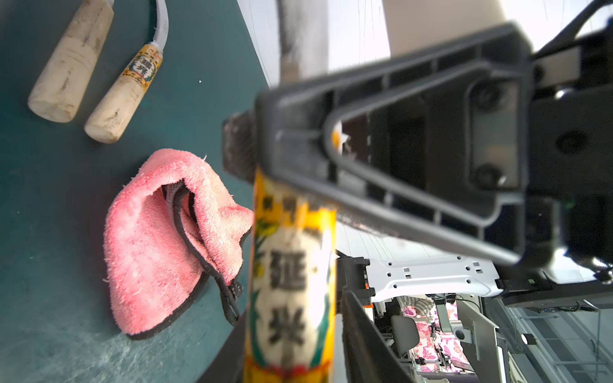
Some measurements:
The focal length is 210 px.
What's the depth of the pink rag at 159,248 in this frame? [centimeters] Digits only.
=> 18.5
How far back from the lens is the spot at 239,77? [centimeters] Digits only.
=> 42.7
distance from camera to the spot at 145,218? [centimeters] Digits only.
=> 17.8
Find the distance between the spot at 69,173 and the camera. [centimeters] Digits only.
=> 15.9
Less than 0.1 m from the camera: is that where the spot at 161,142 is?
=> no
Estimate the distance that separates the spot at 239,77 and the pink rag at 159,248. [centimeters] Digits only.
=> 35.1
